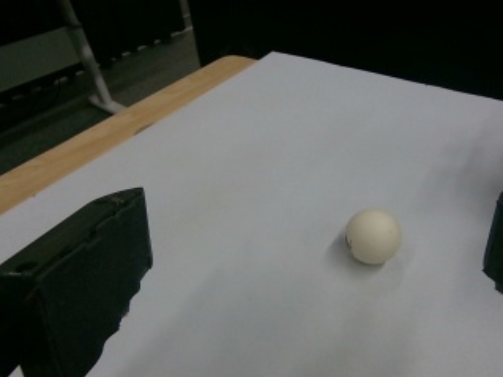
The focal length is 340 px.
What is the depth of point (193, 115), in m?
0.423
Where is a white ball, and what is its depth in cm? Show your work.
Position in the image: (372, 227)
Edges: (372, 209), (372, 264)
Size in pixels = 264 − 209 = 55 px
True size ≈ 3.8 cm
Distance = focal length × true size ÷ size in pixels = 340 × 3.8 ÷ 55 = 23.5 cm
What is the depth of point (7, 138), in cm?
158.2
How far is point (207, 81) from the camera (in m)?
0.534
